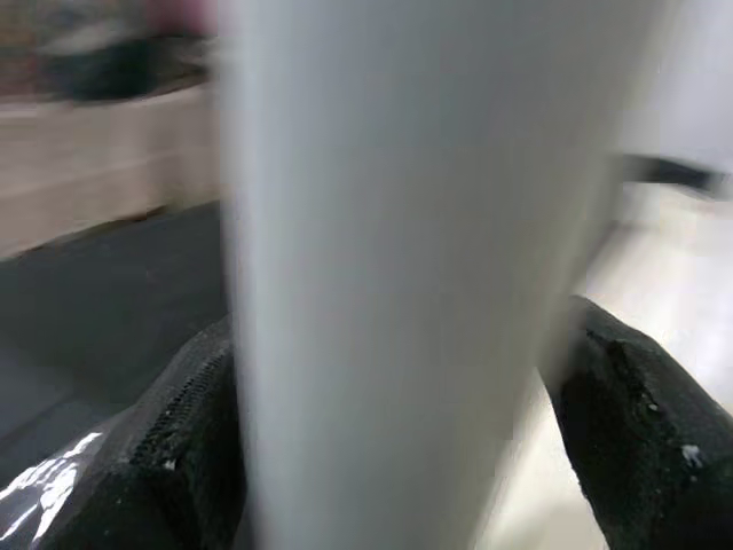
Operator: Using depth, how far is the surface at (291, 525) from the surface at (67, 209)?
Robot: 98.2 centimetres
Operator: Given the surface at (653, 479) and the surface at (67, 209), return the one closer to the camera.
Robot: The surface at (653, 479)
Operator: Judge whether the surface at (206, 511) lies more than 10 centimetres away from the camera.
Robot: Nope
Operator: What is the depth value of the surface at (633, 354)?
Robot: 6.8 centimetres
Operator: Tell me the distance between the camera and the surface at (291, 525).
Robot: 6.8 centimetres
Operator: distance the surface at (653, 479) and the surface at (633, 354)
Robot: 1.7 centimetres
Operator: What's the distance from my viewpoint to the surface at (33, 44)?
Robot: 79.9 centimetres
